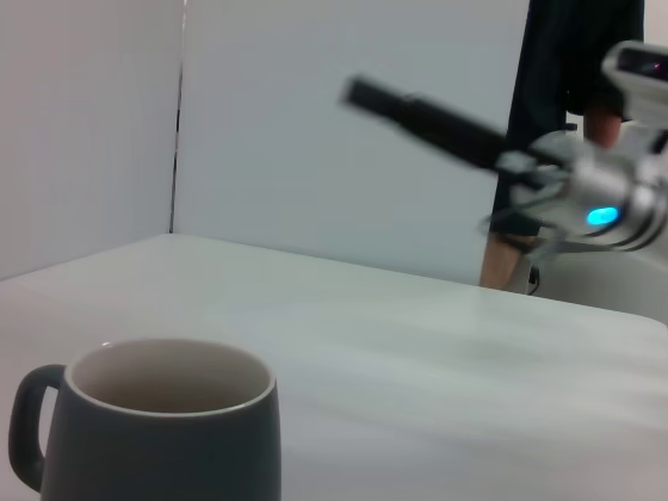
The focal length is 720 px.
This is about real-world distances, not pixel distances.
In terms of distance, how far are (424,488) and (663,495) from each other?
140 mm

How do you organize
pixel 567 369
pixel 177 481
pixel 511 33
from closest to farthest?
pixel 177 481 < pixel 567 369 < pixel 511 33

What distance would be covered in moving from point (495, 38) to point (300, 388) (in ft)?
1.631

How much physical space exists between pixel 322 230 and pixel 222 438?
2.194ft

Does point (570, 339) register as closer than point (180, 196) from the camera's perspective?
Yes

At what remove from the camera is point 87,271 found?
2.437 feet

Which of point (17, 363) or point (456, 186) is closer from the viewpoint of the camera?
point (17, 363)

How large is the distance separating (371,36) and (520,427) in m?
0.525

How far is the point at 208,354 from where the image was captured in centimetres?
30.8

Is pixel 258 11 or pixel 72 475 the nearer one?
pixel 72 475

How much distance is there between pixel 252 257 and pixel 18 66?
0.352 m

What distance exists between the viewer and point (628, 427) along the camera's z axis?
0.509m

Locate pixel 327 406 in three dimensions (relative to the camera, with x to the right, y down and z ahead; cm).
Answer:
(-0.4, 10.4, 48.3)

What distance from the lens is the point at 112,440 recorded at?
9.72 inches

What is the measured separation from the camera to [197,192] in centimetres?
95.5

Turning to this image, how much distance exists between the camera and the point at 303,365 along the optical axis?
0.549 meters

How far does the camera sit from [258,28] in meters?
0.889

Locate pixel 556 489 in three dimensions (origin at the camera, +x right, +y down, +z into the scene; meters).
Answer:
(0.124, 0.134, 0.411)

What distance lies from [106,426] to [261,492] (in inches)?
2.66

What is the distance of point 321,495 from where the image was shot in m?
0.375

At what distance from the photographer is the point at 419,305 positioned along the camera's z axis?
0.754 metres

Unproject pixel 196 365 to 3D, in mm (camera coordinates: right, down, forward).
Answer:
(-59, 49, 307)

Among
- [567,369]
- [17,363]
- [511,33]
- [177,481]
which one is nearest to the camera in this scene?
[177,481]
